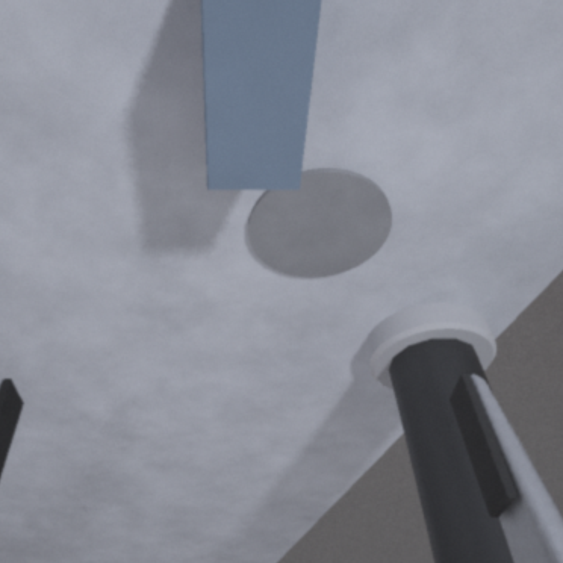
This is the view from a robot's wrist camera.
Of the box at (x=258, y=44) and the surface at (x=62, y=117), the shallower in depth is the box at (x=258, y=44).
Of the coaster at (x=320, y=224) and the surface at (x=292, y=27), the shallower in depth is the surface at (x=292, y=27).
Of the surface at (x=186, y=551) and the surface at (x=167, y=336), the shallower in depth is the surface at (x=167, y=336).
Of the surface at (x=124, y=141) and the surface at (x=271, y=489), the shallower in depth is the surface at (x=124, y=141).
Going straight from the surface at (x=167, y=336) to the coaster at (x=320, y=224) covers 15.3 centimetres.
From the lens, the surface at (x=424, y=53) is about 25.0 centimetres away.
